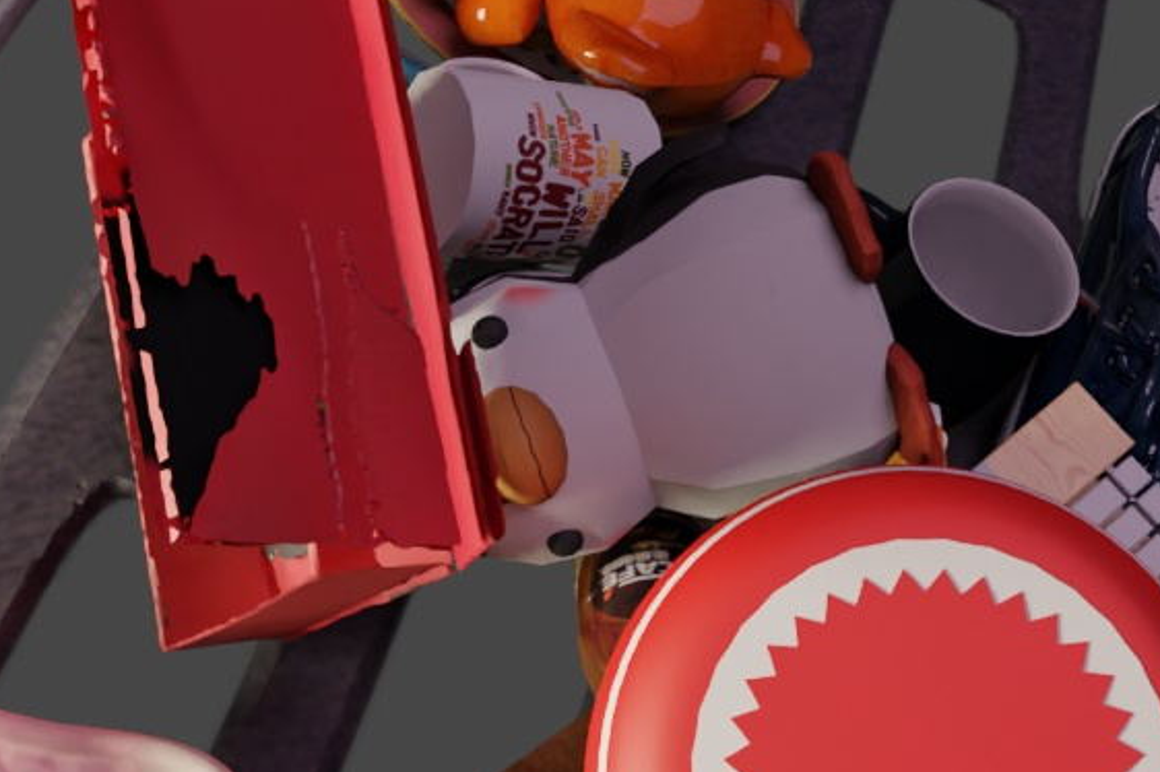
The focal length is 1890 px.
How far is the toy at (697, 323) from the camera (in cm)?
69.6
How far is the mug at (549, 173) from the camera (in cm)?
78.8
